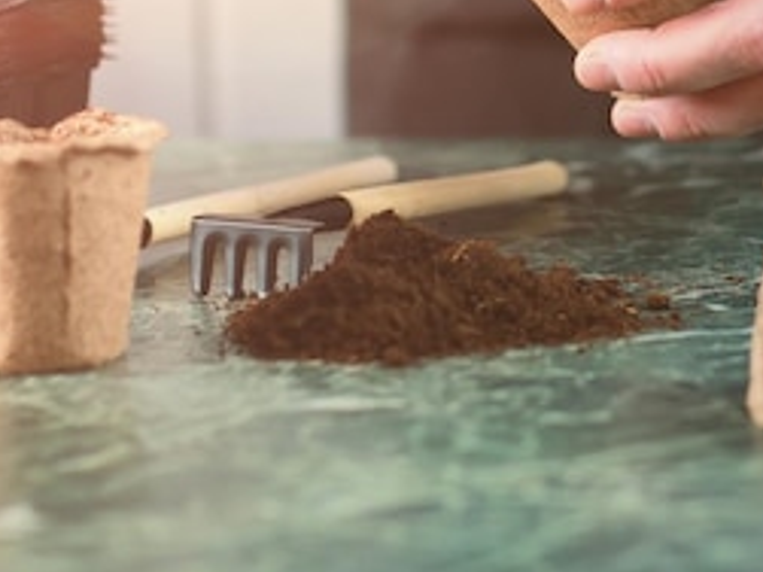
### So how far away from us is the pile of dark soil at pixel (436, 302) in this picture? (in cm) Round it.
Maybe 100 centimetres.

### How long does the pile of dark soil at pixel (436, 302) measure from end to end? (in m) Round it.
I'd put the pile of dark soil at pixel (436, 302) at 0.13 metres.

